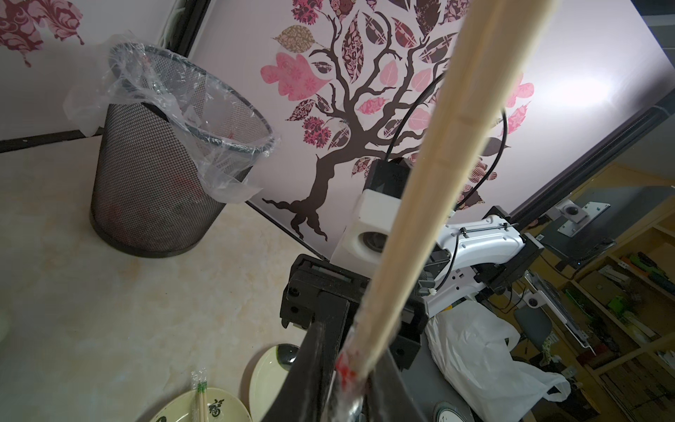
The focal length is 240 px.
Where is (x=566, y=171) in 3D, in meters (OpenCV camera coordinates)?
(0.648, -0.084, 0.674)

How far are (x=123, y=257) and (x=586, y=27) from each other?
106.7cm

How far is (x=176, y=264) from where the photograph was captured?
444 mm

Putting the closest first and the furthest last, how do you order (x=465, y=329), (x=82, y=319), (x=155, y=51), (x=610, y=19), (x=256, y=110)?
(x=82, y=319) → (x=155, y=51) → (x=256, y=110) → (x=610, y=19) → (x=465, y=329)

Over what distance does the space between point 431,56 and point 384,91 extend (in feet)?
0.450

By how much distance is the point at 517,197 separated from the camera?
0.721 meters

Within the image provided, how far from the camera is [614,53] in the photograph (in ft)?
1.856

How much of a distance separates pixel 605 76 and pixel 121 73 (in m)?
0.979

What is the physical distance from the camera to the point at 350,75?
632mm

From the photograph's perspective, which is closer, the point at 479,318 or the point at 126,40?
the point at 126,40

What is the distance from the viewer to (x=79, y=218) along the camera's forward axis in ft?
1.288

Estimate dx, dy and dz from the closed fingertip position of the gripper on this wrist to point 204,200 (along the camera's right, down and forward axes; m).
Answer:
(-0.222, -0.054, 0.290)

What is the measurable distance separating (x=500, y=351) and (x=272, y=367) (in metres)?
0.696

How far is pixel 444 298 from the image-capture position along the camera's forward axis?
1.516ft

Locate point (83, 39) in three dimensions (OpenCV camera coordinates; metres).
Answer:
(-0.492, -0.291, 0.450)

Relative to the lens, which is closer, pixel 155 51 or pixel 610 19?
pixel 155 51

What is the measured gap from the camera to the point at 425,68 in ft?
2.013

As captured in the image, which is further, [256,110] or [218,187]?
[256,110]

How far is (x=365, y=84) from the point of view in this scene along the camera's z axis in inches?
25.12

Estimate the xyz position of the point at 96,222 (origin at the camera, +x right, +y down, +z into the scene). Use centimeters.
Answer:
(-40.3, 3.1, 38.9)

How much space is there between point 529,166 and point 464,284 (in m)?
0.465

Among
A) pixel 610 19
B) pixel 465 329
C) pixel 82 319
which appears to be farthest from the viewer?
pixel 465 329

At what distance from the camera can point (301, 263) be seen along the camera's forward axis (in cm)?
17.5

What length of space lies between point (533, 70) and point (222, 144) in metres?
0.744

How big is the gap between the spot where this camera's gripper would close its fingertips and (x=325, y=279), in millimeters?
71

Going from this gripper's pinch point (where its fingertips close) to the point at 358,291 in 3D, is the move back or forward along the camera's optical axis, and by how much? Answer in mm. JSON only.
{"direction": "forward", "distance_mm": 69}

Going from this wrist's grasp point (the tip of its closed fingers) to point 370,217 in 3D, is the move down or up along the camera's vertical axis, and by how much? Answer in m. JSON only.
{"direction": "up", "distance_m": 0.044}
